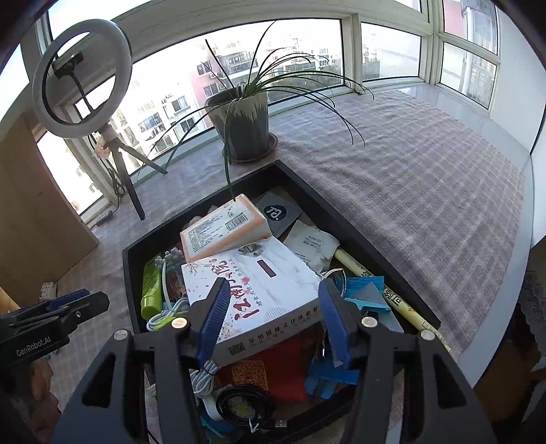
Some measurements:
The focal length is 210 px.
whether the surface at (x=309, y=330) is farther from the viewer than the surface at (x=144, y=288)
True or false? false
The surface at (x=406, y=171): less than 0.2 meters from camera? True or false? false
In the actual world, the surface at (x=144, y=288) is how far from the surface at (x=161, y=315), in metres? 0.086
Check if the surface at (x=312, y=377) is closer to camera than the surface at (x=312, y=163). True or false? true
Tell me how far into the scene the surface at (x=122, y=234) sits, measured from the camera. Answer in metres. 0.384
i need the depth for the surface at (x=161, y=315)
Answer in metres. 0.197
